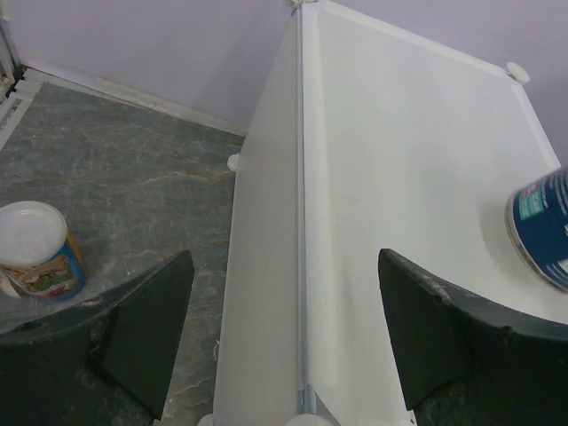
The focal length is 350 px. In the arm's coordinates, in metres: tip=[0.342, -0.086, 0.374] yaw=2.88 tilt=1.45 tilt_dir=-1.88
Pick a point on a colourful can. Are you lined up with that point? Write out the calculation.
Colourful can: pixel (40, 256)
Spot straight below the gripper: (192, 372)
Offset right in the picture ≈ -0.164 m
Offset up in the picture ≈ 0.074 m
Picture right, in the arm's axes = (cos(yaw), sin(yaw)) = (cos(2.88), sin(2.88)) = (-0.966, 0.259)
Picture up, in the arm's axes = (-sin(yaw), cos(yaw)) = (-0.259, -0.966)
Move = offset right × picture right + offset up × picture up = -0.164 × (-0.966, 0.259) + 0.074 × (-0.259, -0.966) = (0.139, -0.114) m
New position = tip + move = (0.342, -0.086) + (0.139, -0.114) = (0.481, -0.200) m
Distance to move = √(0.139² + (-0.114)²) = 0.180 m
Lined up (within 0.02 m)? 0.180 ≥ 0.02, so no
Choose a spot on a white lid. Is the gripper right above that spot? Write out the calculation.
White lid: pixel (32, 225)
Spot straight below the gripper: (192, 372)
Offset right in the picture ≈ -0.178 m
Offset up in the picture ≈ 0.101 m
Picture right, in the arm's axes = (cos(yaw), sin(yaw)) = (cos(2.88), sin(2.88)) = (-0.966, 0.259)
Picture up, in the arm's axes = (-sin(yaw), cos(yaw)) = (-0.259, -0.966)
Move = offset right × picture right + offset up × picture up = -0.178 × (-0.966, 0.259) + 0.101 × (-0.259, -0.966) = (0.146, -0.144) m
New position = tip + move = (0.342, -0.086) + (0.146, -0.144) = (0.488, -0.230) m
Distance to move = √(0.146² + (-0.144)²) = 0.205 m
Lined up (within 0.02 m)? 0.205 ≥ 0.02, so no
